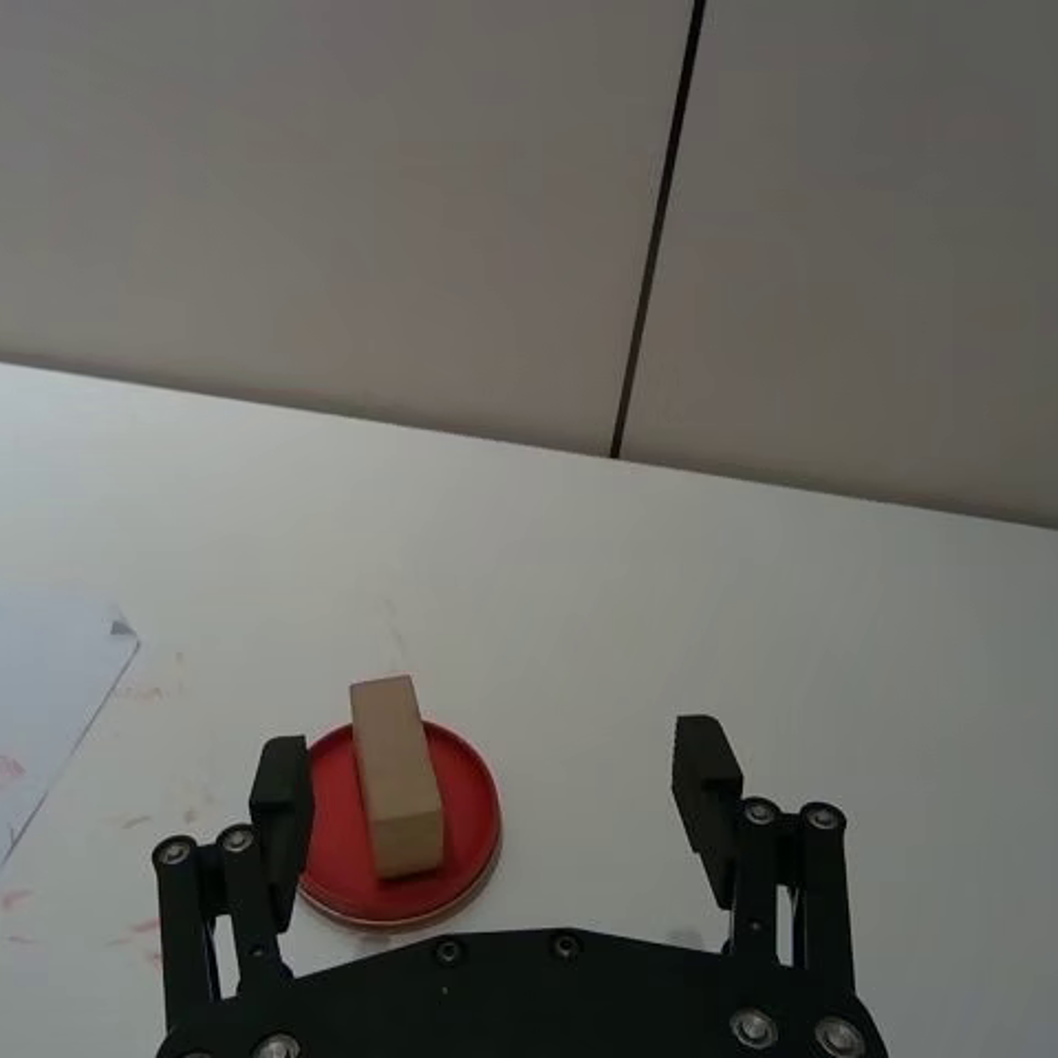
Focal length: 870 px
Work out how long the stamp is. 5.3 cm
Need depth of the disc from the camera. 26.1 cm
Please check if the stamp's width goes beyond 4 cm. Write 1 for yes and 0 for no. 0
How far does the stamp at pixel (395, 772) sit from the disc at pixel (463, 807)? 4.2 cm
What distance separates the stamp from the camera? 22.8 cm
